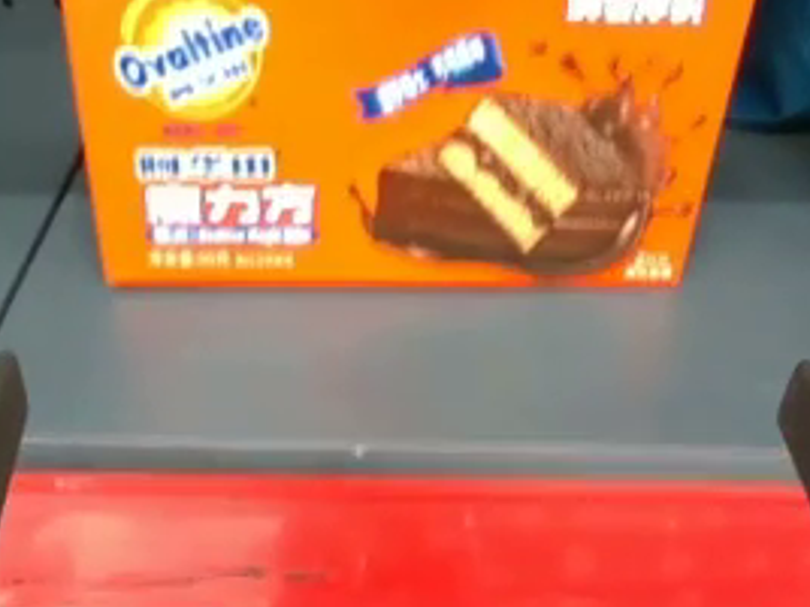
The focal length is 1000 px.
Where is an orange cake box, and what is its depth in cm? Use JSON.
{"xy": [409, 73], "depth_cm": 27.3}
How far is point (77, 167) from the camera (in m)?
0.378
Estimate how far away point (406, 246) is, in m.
0.305
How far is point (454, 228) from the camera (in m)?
0.302
